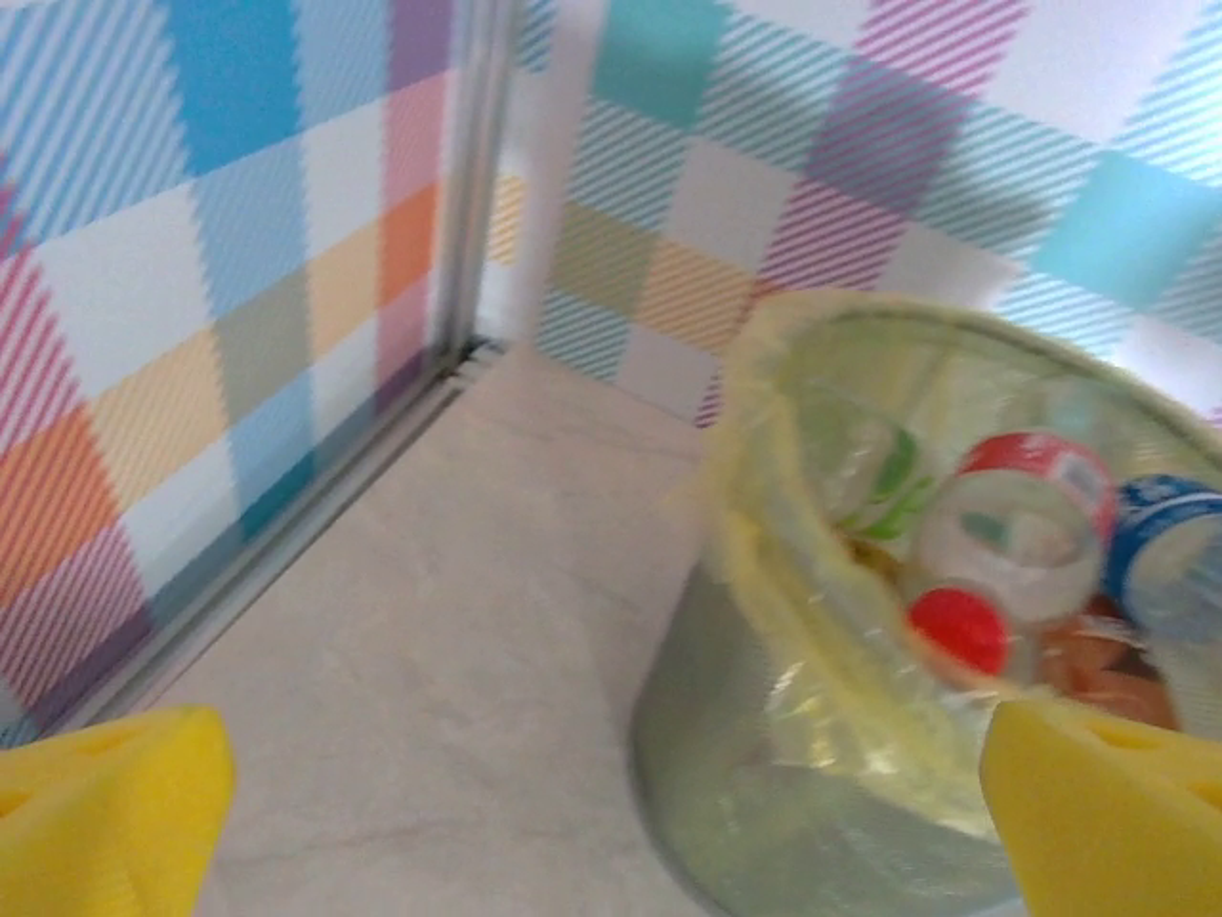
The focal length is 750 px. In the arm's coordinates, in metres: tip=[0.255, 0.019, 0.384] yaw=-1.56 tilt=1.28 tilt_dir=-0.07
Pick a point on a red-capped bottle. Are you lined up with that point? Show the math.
Red-capped bottle: pixel (1007, 541)
Spot straight below the gripper: below the picture
Error right in the picture ≈ 0.167 m
Error up in the picture ≈ 0.128 m
Picture right, in the arm's axes = (cos(yaw), sin(yaw)) = (cos(-1.56), sin(-1.56)) = (0.011, -1.000)
Picture up, in the arm's axes = (-sin(yaw), cos(yaw)) = (1.000, 0.011)
Move = error right × picture right + error up × picture up = 0.167 × (0.011, -1.000) + 0.128 × (1.000, 0.011) = (0.130, -0.166) m
New position = tip + move = (0.255, 0.019) + (0.130, -0.166) = (0.385, -0.147) m
Distance to move = √(0.130² + (-0.166)²) = 0.211 m
Lined up (within 0.02 m)? 0.211 ≥ 0.02, so no
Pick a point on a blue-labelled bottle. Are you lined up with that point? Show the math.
Blue-labelled bottle: pixel (1169, 547)
Spot straight below the gripper: below the picture
Error right in the picture ≈ 0.264 m
Error up in the picture ≈ 0.153 m
Picture right, in the arm's axes = (cos(yaw), sin(yaw)) = (cos(-1.56), sin(-1.56)) = (0.011, -1.000)
Picture up, in the arm's axes = (-sin(yaw), cos(yaw)) = (1.000, 0.011)
Move = error right × picture right + error up × picture up = 0.264 × (0.011, -1.000) + 0.153 × (1.000, 0.011) = (0.156, -0.262) m
New position = tip + move = (0.255, 0.019) + (0.156, -0.262) = (0.411, -0.243) m
Distance to move = √(0.156² + (-0.262)²) = 0.305 m
Lined up (within 0.02 m)? 0.305 ≥ 0.02, so no
